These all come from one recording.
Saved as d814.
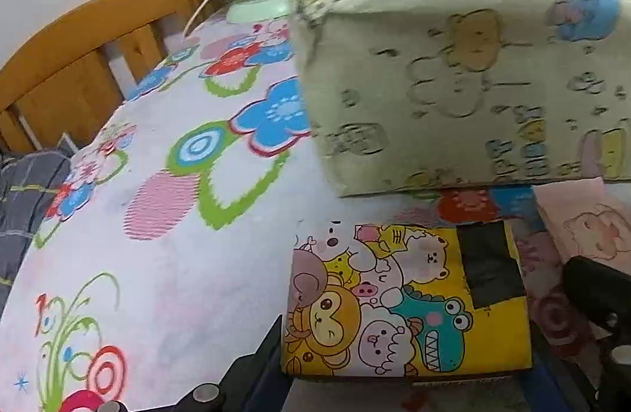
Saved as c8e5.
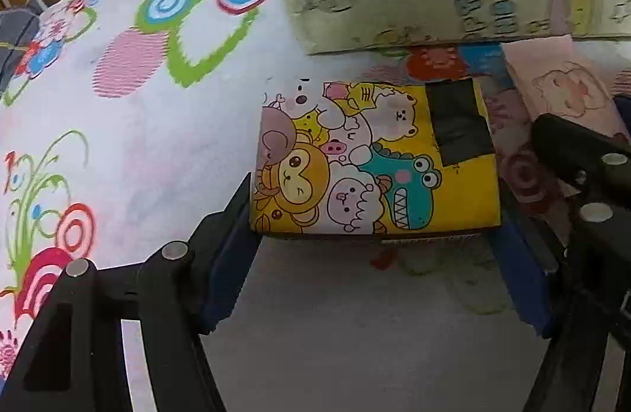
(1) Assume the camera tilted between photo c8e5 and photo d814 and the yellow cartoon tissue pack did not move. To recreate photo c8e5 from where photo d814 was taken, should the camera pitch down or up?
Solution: Down
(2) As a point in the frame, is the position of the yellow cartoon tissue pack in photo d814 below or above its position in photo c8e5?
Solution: Below
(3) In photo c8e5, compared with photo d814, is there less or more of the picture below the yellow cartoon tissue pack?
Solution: More
